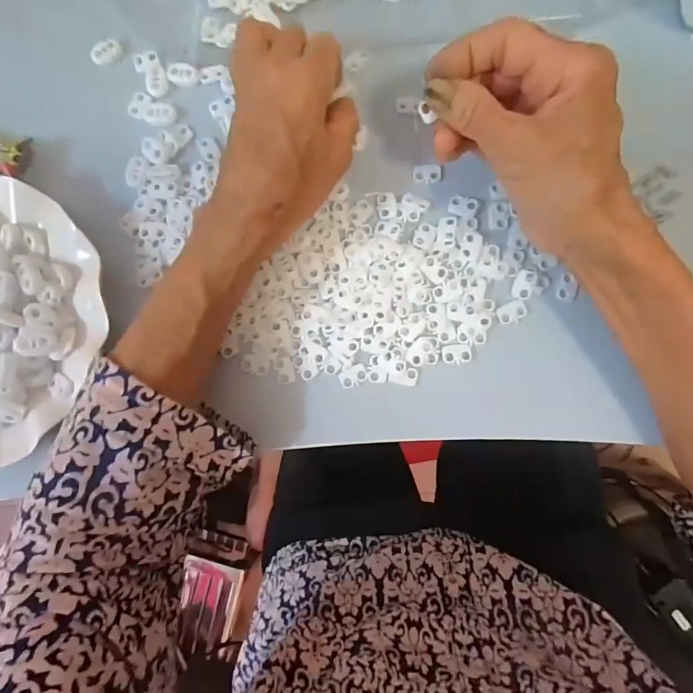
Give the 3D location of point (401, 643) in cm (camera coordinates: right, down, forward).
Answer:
(3.7, 20.1, 28.4)

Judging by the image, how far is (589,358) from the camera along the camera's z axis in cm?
26.3

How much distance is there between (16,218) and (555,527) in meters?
0.557

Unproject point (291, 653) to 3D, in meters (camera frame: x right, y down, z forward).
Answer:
(-0.036, 0.201, 0.276)

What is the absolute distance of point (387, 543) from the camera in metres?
0.380

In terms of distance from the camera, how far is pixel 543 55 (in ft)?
0.645

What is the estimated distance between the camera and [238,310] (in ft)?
0.899

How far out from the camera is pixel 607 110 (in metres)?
0.190

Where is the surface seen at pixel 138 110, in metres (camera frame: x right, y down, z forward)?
(-0.147, -0.166, 0.296)

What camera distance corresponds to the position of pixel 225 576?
0.809 meters

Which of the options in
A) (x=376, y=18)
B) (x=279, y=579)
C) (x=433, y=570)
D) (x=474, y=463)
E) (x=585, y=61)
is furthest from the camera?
(x=474, y=463)

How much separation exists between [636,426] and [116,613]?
0.991ft

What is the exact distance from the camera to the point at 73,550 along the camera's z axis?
208mm

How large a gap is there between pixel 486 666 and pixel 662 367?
0.220 metres

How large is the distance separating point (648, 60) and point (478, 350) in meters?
0.214

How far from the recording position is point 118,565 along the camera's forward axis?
221 millimetres

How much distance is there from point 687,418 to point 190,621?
0.877 meters

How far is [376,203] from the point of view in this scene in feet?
0.922

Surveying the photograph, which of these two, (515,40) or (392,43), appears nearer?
(515,40)

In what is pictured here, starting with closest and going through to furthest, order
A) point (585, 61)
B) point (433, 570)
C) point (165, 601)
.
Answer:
point (585, 61), point (165, 601), point (433, 570)

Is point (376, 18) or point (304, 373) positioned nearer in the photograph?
point (304, 373)

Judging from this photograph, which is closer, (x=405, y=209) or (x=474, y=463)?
(x=405, y=209)

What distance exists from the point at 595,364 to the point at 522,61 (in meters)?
0.175
